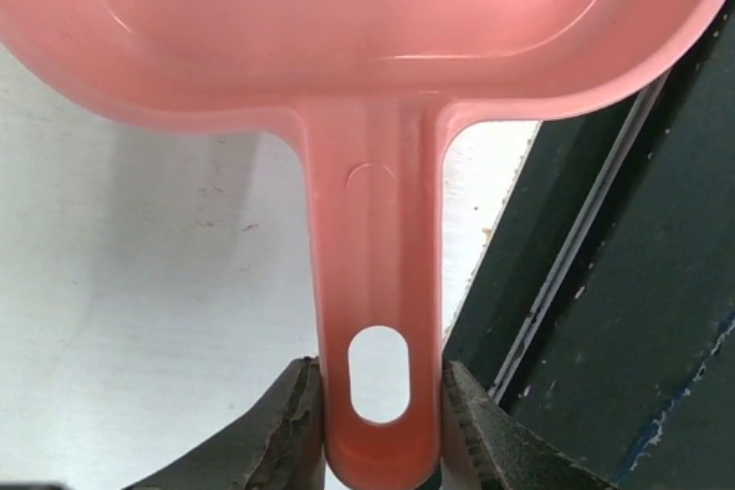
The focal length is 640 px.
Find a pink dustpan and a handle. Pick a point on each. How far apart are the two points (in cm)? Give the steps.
Pink dustpan: pixel (351, 44), depth ≈ 13.0 cm
Handle: pixel (373, 143), depth ≈ 11.5 cm
Gap in the image plane ≈ 2.4 cm
Depth gap = 13.0 - 11.5 = 1.5 cm
Distance = sqrt(gap in the image plane^2 + depth gap^2) = sqrt(2.4^2 + 1.5^2) = 2.8 cm
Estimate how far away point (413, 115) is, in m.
0.11
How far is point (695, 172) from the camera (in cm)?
19.1
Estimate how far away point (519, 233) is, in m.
0.20
